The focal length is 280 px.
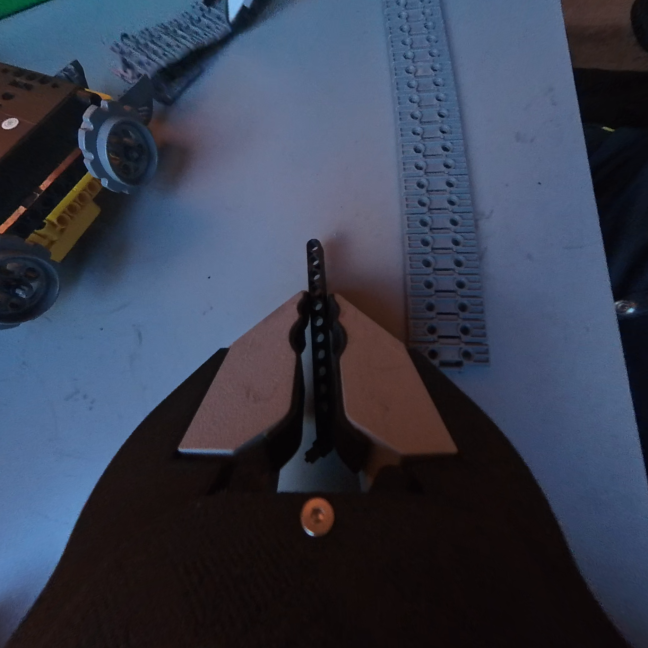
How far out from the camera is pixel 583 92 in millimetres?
487

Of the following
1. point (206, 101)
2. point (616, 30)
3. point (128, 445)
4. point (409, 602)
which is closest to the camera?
point (409, 602)

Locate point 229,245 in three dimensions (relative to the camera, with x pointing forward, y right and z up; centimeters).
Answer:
(16.5, -5.7, 4.7)

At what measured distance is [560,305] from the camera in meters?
0.15

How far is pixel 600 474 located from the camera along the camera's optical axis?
13.0cm

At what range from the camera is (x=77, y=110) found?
0.452 feet

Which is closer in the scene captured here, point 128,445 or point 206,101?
point 128,445

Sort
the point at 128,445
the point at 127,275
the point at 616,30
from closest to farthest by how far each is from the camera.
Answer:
the point at 128,445, the point at 127,275, the point at 616,30

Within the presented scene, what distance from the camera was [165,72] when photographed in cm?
19.0

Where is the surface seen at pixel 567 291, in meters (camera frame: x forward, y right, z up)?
(0.150, 0.128, 0.017)

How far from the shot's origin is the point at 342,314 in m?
0.11

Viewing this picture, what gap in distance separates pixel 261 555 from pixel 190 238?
168 millimetres

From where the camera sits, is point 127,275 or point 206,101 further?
point 206,101

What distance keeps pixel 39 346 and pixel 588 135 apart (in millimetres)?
478

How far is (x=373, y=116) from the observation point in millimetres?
181

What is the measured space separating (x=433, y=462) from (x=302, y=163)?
178mm

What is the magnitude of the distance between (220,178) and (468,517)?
20.2cm

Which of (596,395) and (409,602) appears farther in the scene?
(596,395)

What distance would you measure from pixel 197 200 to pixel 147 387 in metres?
0.12

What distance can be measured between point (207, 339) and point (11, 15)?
0.33 metres

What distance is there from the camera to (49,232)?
13.8 centimetres

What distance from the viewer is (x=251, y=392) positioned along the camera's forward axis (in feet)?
0.26

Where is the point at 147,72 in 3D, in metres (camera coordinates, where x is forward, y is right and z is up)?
(0.182, -0.118, 0.167)
